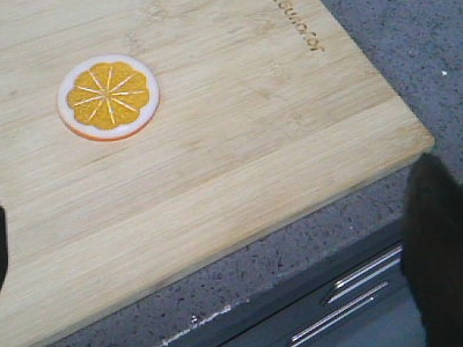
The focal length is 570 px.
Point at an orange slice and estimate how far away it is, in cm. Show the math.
Location: (109, 94)
Edge pixels: (58, 97), (159, 97)
Span in the image = 159 - 58 = 101 px
Physical span ≈ 5.6 cm
Depth = focal length * physical span / span in the image = 570 * 5.6 / 101 = 31.6 cm
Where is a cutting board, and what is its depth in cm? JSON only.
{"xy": [277, 119], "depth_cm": 32.7}
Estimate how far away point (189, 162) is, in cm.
30.8
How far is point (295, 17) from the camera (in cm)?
37.2
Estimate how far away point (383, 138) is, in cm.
32.4
